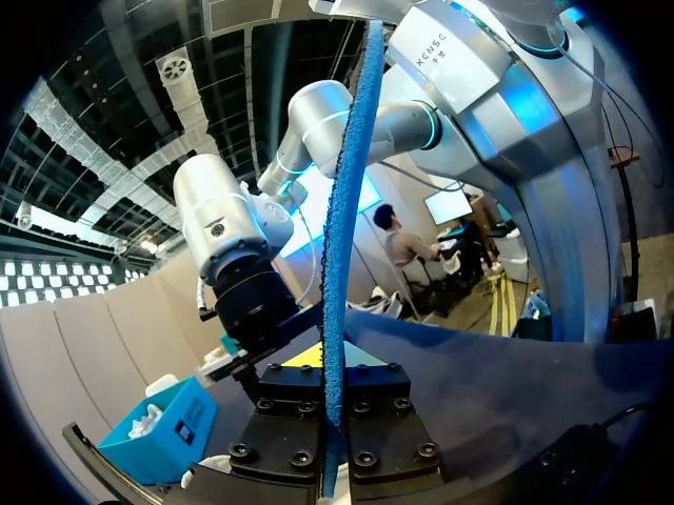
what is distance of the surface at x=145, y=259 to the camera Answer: approximately 537.7 cm
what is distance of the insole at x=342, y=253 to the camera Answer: approximately 6.7 cm
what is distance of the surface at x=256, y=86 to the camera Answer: approximately 329.7 cm
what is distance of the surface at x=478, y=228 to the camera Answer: approximately 202.3 cm
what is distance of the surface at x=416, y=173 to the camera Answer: approximately 258.7 cm
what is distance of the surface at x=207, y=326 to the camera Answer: approximately 219.9 cm
